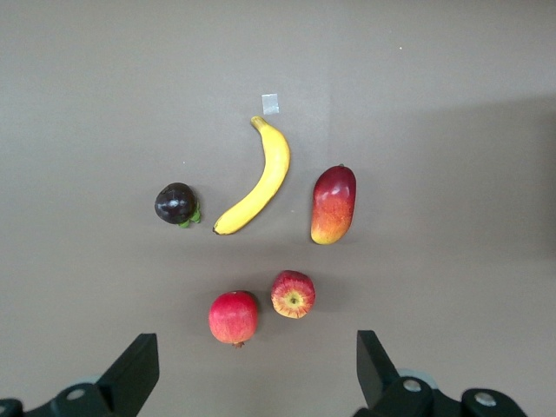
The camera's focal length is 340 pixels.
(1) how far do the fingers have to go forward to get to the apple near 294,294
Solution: The gripper's remaining advance to be level with the apple near 294,294 is 324 millimeters.
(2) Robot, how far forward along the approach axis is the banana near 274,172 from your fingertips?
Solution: Looking down the gripper's axis, the fingertips are behind the banana near 274,172 by 345 millimeters.
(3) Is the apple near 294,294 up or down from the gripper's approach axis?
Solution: In the gripper frame, pointing straight at the apple near 294,294 requires the gripper to move down.
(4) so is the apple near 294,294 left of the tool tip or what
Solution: No
